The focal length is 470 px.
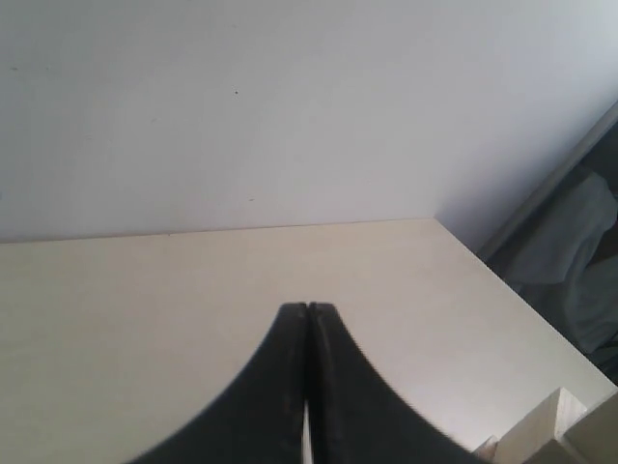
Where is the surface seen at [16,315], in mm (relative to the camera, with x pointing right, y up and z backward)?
(-200, -72, -330)

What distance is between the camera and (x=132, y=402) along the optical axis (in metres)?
0.324

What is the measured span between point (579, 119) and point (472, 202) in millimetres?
349

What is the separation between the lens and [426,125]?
0.666 metres

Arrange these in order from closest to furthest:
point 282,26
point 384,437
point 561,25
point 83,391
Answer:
point 384,437
point 83,391
point 282,26
point 561,25

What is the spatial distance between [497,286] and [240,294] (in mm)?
552

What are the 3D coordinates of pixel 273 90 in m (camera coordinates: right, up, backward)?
(-0.031, 0.110, -0.437)

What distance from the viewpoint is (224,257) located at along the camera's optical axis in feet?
1.641

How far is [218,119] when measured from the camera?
42.2cm

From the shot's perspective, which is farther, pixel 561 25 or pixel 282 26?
pixel 561 25

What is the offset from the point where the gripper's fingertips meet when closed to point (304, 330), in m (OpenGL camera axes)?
(-0.002, 0.007, 0.021)

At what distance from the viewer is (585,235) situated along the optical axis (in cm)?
166.5

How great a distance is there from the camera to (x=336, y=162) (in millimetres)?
589

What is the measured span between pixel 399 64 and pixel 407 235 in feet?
1.161

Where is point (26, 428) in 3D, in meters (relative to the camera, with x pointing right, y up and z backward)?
(-0.163, -0.127, -0.278)

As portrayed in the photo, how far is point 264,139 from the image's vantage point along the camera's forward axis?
18.76 inches

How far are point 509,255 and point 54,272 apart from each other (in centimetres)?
164.2

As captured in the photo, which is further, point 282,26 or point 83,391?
point 282,26

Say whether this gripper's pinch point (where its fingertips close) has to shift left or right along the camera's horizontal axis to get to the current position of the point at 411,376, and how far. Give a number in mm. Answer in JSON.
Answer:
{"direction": "right", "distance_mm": 109}

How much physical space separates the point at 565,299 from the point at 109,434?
185.0 centimetres

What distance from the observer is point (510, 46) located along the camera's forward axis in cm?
65.8

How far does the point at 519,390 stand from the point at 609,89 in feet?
2.783

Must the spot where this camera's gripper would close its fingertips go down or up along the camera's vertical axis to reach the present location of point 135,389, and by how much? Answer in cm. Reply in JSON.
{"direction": "down", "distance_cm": 9.2}

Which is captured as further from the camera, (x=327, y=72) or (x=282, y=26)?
(x=327, y=72)

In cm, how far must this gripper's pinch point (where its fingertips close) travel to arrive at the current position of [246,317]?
33.8

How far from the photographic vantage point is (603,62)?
0.944 metres

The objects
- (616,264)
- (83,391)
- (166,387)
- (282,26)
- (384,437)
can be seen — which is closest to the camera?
(384,437)
